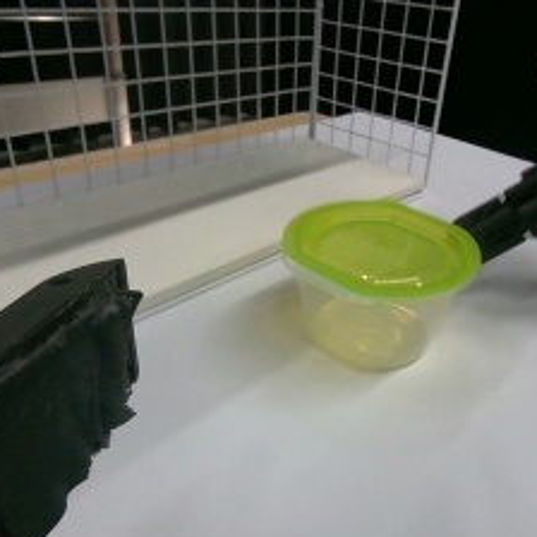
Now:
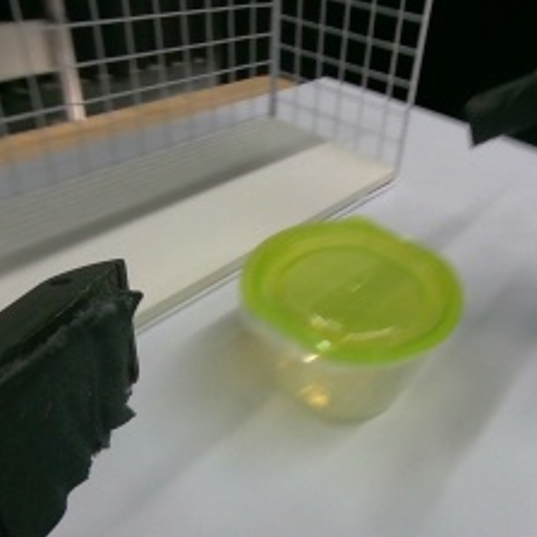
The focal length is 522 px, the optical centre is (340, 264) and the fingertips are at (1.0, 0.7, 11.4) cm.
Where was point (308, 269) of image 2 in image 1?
[341, 235]
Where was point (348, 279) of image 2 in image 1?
[377, 243]
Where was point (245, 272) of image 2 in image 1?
[286, 236]
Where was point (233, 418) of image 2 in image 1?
[268, 368]
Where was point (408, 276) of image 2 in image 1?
[430, 242]
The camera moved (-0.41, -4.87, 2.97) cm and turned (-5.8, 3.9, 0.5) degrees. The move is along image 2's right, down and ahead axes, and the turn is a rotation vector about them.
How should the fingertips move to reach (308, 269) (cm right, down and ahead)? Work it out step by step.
In image 1: (341, 235)
Lens distortion: small
Without the rotation = (341, 235) rotated by (5.8, -3.9, -0.5) degrees = (305, 182)
Shift in y = 182 - 269 = -87 px
Pixels from centre = 182 - 264 = -82 px
Depth = (focal length * move down - pixels from centre * move ahead) / shift = (522 * (-4.87) - (-82) * 2.97) / (-87) = (-2542.14 - (-243.54)) / (-87) = -2298.6 / (-87) = 26.4 cm
Right of the camera = (x - centre x) * depth / focal length = (308 - 340) * 26.4 / 522 = -1.6 cm
Down from the camera = (y - centre y) * depth / focal length = (269 - 264) * 26.4 / 522 = 0.3 cm
Offset = (right, down, depth) - fingertips = (-1.6, 0.3, 26.4) - (1.0, 0.7, 11.4) = (-2.6, -0.4, 15.0) cm
If I closed now, would that point be between the fingertips? no
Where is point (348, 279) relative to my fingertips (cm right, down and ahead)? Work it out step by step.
In image 1: (377, 243)
Lens distortion: small
Without the rotation = (377, 243) rotated by (5.8, -3.9, -0.5) degrees = (341, 190)
Shift in y = 190 - 279 = -89 px
Pixels from centre = 190 - 264 = -74 px
Depth = (focal length * move down - pixels from centre * move ahead) / shift = (522 * (-4.87) - (-74) * 2.97) / (-89) = (-2542.14 - (-219.78)) / (-89) = -2322.36 / (-89) = 26.1 cm
Right of the camera = (x - centre x) * depth / focal length = (348 - 340) * 26.1 / 522 = 0.4 cm
Down from the camera = (y - centre y) * depth / focal length = (279 - 264) * 26.1 / 522 = 0.8 cm
Offset = (right, down, depth) - fingertips = (0.4, 0.8, 26.1) - (1.0, 0.7, 11.4) = (-0.6, 0.1, 14.7) cm
If I closed now, would that point be between the fingertips? no
